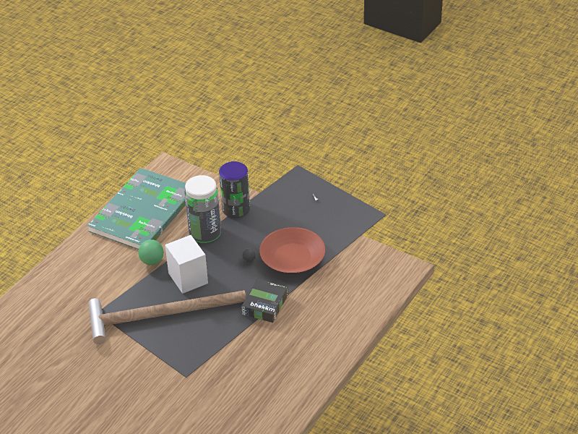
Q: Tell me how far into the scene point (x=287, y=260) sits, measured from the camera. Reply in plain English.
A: Estimated at 2.80 m.
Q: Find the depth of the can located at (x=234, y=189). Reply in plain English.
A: 2.85 m.
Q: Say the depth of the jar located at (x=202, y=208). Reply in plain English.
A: Looks like 2.77 m.
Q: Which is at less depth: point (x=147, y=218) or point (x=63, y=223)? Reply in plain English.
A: Point (x=147, y=218), by the look of it.
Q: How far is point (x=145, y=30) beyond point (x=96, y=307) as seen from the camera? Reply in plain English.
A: Close to 1.95 m.
